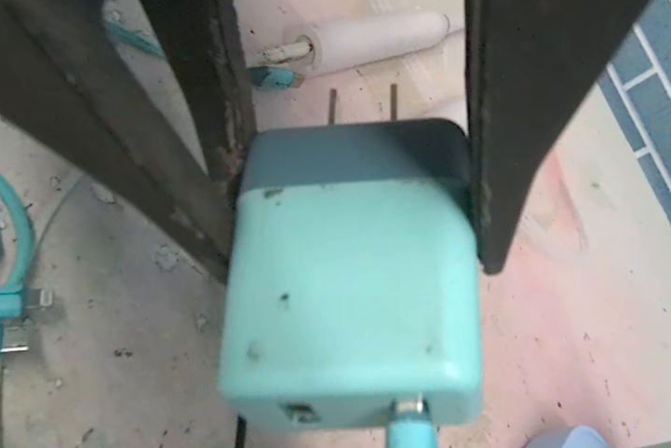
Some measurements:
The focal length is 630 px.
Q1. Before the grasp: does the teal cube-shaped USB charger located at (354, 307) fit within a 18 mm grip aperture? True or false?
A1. false

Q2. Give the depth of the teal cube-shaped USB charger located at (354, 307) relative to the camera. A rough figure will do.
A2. 95 mm

